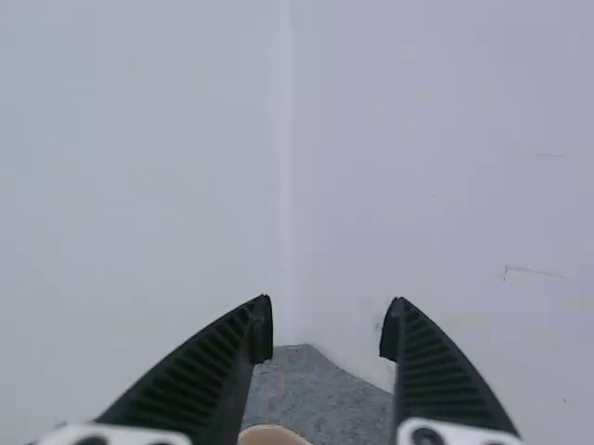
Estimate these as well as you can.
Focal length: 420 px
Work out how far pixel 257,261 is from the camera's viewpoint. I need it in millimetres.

Looking through the camera, pixel 257,261 is about 561 mm away.

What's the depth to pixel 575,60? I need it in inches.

From where the picture was taken, pixel 575,60 is about 12.9 in away.

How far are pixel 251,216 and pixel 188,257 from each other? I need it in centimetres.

From pixel 251,216 to pixel 188,257 it is 9.6 cm.

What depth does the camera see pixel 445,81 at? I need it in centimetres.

The estimated depth of pixel 445,81 from the camera is 39.9 cm.

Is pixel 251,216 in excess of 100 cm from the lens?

Nope.

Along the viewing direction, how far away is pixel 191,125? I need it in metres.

From the lens, pixel 191,125 is about 0.480 m away.

